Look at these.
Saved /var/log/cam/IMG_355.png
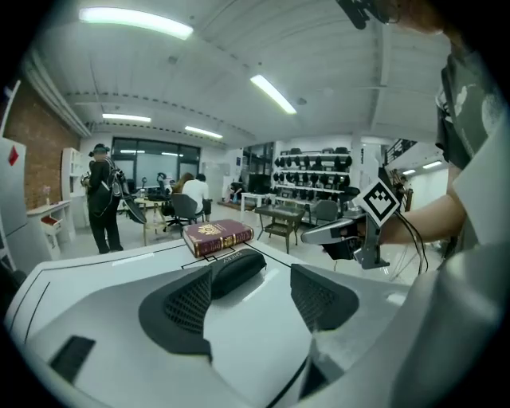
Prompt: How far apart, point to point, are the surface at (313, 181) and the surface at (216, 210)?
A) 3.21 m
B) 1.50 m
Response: A) 3.21 m

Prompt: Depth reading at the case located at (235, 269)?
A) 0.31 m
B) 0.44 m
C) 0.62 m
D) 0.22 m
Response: D) 0.22 m

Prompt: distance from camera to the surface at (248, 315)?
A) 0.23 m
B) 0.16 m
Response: B) 0.16 m

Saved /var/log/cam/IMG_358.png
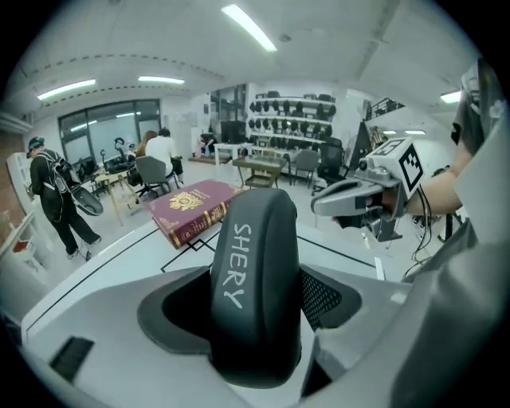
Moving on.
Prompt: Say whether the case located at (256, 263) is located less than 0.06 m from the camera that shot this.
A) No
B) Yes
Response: A) No

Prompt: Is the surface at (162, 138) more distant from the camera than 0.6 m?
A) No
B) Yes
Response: B) Yes

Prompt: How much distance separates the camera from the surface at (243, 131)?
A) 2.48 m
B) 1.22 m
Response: A) 2.48 m

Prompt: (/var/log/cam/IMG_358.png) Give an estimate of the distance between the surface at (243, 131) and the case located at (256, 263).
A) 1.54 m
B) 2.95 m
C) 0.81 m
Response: B) 2.95 m

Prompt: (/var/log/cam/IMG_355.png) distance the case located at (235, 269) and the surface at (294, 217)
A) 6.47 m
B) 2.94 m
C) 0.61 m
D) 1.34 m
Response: D) 1.34 m

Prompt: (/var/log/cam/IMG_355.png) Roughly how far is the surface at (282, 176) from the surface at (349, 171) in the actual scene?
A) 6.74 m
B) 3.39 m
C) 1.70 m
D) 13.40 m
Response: C) 1.70 m

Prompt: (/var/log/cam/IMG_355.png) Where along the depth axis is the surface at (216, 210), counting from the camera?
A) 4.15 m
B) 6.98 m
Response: A) 4.15 m

